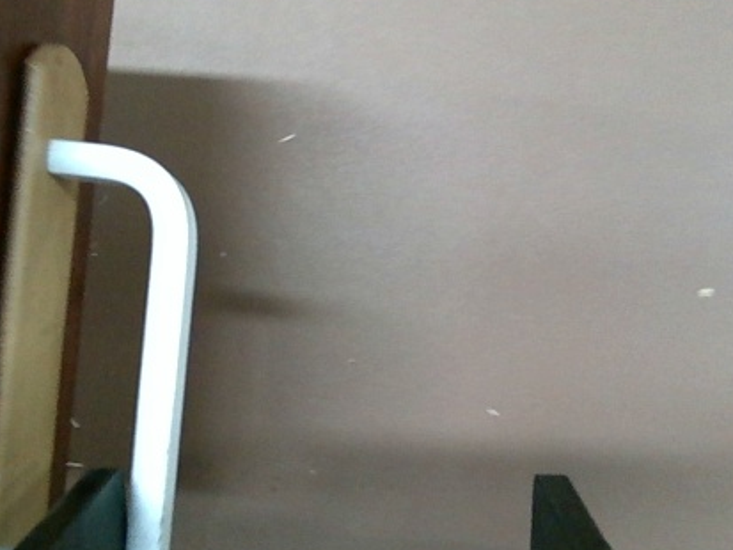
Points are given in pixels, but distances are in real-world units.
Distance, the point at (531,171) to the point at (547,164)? I get 0.7cm.
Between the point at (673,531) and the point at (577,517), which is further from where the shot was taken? The point at (673,531) is more distant.
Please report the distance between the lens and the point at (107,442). 28.9cm from the camera.
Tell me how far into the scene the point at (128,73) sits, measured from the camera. Somewhere near 29.1cm.
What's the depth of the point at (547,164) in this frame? The camera is 28.8cm from the point at (547,164).
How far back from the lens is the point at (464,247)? Somewhere near 28.9cm.
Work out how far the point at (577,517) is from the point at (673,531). Close to 19.0cm.
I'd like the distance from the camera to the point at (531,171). Maybe 28.9cm.
